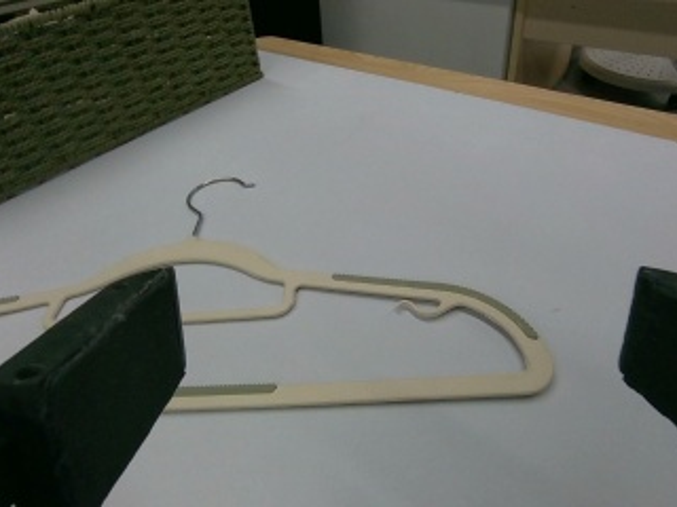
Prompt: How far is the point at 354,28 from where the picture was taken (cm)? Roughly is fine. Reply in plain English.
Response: Seen from the camera, the point at 354,28 lies at a depth of 161 centimeters.

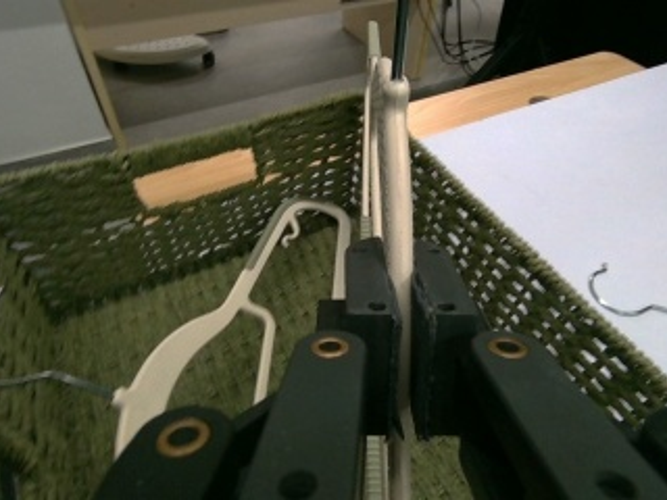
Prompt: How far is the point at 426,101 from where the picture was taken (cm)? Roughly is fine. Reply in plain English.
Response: Seen from the camera, the point at 426,101 lies at a depth of 59 centimeters.

